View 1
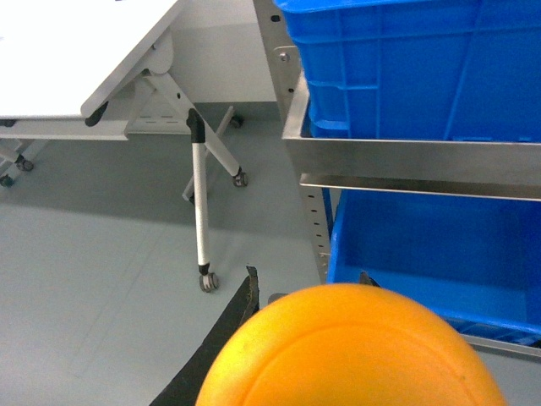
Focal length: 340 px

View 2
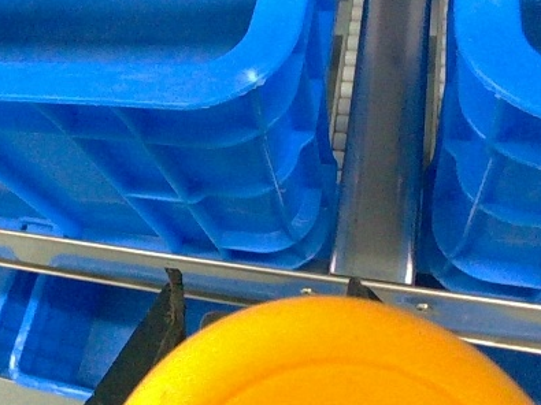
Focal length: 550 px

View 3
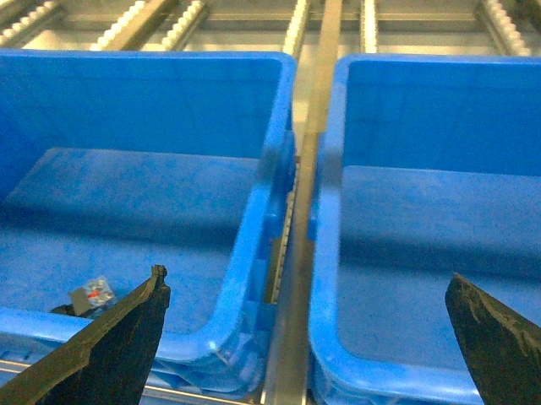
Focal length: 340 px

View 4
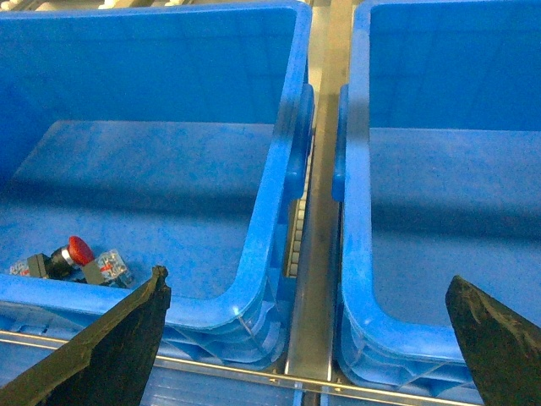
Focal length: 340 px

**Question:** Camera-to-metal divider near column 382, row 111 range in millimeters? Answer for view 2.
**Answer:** 299

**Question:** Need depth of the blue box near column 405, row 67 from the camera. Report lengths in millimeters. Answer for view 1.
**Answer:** 276

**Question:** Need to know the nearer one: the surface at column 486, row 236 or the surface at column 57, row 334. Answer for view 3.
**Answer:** surface at column 57, row 334

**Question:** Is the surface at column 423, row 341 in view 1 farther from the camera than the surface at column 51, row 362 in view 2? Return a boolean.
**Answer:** false

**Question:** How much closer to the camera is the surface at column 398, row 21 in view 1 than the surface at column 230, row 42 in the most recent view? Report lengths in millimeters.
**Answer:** 117

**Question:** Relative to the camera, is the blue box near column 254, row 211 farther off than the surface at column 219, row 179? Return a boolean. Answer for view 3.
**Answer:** false

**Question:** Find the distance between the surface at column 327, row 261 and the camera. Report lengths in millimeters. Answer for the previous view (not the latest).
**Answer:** 206

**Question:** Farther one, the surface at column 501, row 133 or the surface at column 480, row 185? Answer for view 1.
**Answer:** surface at column 480, row 185

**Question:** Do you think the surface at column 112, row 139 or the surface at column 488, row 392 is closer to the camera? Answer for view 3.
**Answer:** surface at column 488, row 392

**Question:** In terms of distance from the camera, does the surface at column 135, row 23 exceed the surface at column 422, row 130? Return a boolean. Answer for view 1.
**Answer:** true

